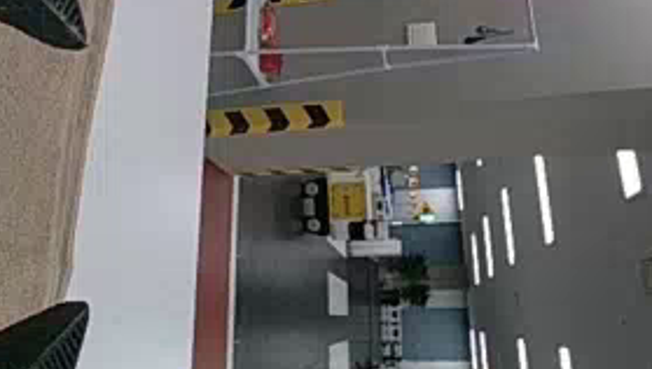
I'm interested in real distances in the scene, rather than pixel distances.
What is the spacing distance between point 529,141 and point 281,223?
233.2 cm

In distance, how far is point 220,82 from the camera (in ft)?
7.740

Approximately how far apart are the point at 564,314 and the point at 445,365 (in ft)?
23.705

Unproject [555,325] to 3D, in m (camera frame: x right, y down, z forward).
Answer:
(2.673, 1.657, 6.183)

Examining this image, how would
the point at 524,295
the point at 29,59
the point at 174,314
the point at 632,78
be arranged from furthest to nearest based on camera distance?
the point at 524,295 > the point at 632,78 > the point at 174,314 > the point at 29,59

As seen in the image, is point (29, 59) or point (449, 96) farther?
point (449, 96)

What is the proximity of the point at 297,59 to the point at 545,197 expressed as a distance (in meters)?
4.717

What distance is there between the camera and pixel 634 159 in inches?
150.04

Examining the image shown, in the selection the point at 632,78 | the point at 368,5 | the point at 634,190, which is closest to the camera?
the point at 632,78

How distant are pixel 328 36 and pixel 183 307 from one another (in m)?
1.998

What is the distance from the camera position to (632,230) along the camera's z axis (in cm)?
397.7

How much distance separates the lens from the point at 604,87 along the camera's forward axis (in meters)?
2.078

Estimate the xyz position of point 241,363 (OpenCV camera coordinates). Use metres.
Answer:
(-0.532, 1.121, 3.174)

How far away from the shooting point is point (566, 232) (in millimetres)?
5564

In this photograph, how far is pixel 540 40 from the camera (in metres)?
2.176

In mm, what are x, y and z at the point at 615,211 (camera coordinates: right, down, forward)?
(2318, 213, 4244)

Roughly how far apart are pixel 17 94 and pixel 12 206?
7.5 cm

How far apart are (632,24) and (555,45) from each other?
0.992 ft

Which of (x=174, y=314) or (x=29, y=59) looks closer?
(x=29, y=59)

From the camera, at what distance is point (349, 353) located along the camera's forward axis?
7.931 metres

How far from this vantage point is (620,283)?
428.4 centimetres

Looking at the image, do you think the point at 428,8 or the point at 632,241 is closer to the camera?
the point at 428,8

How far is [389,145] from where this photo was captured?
263.7cm
